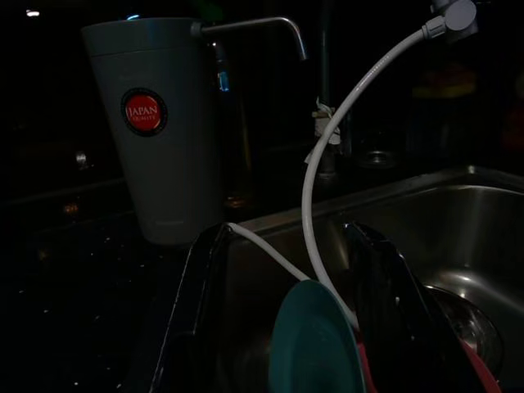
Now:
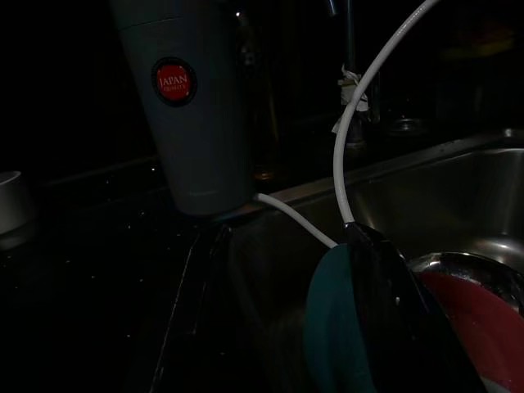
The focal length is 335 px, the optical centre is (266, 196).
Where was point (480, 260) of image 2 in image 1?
[443, 294]
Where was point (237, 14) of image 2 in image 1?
[214, 44]
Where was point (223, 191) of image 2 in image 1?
[191, 222]
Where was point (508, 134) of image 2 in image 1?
[471, 171]
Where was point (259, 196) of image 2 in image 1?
[229, 224]
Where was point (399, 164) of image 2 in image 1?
[368, 197]
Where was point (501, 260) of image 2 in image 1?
[463, 294]
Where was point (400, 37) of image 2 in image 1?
[371, 79]
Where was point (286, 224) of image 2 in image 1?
[255, 254]
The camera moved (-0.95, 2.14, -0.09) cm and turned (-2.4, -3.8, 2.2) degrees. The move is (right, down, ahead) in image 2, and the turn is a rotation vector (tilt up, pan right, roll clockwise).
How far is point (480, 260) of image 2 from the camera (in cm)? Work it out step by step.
In image 1: (443, 294)
Lens distortion: small
Without the rotation = (443, 294) rotated by (2.4, 3.8, -2.2) degrees = (474, 275)
Shift in y = 275 - 260 = 15 px
Pixels from centre = 275 - 196 = 79 px
Depth = (focal length * move down - pixels from centre * move ahead) / shift = (335 * 2.14 - 79 * (-0.09)) / 15 = (716.9 - (-7.11)) / 15 = 724.01 / 15 = 48.3 cm
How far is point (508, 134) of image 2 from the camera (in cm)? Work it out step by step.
In image 1: (471, 171)
Lens distortion: small
Without the rotation = (471, 171) rotated by (2.4, 3.8, -2.2) degrees = (502, 147)
Shift in y = 147 - 134 = 13 px
Pixels from centre = 147 - 196 = -49 px
Depth = (focal length * move down - pixels from centre * move ahead) / shift = (335 * 2.14 - (-49) * (-0.09)) / 13 = (716.9 - 4.41) / 13 = 712.49 / 13 = 54.8 cm
